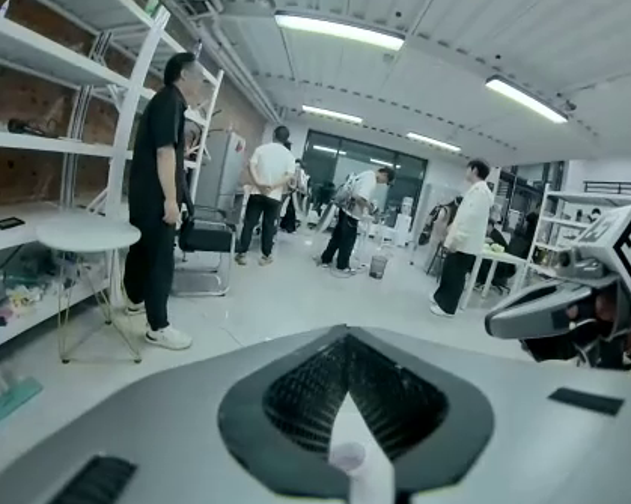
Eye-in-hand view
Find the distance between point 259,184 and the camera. Maybe 2.359 m.
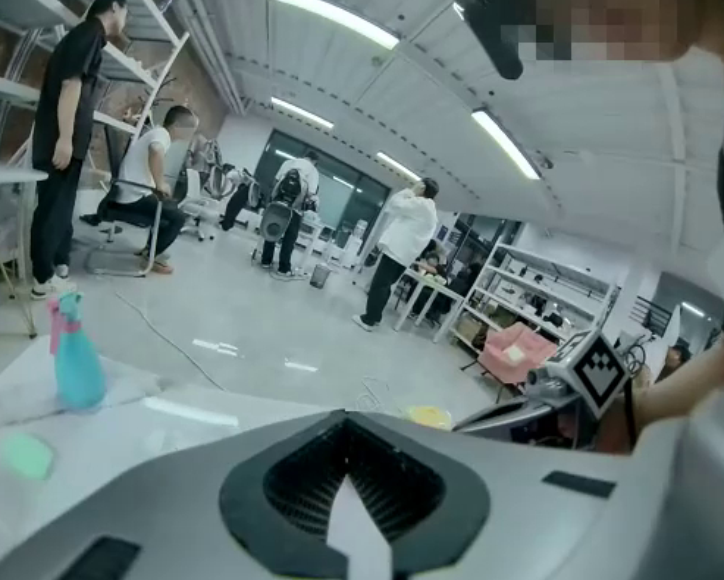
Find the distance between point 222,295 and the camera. Maybe 1.541 m.
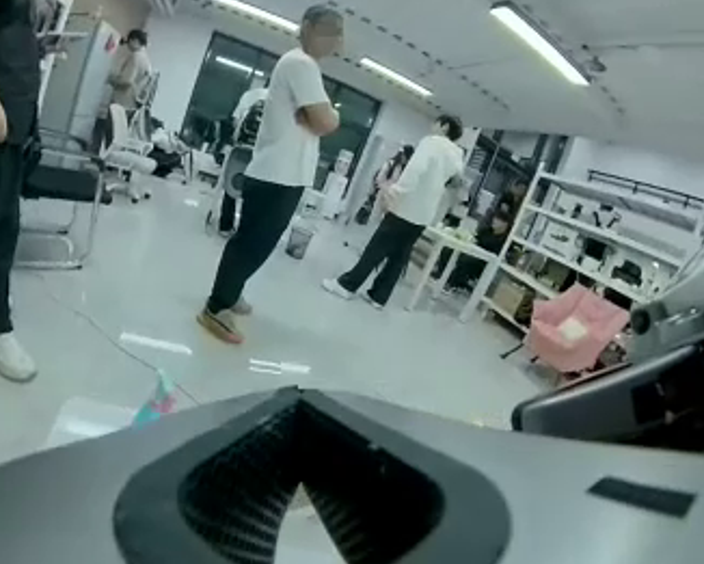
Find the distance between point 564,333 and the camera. Maybe 2.706 m.
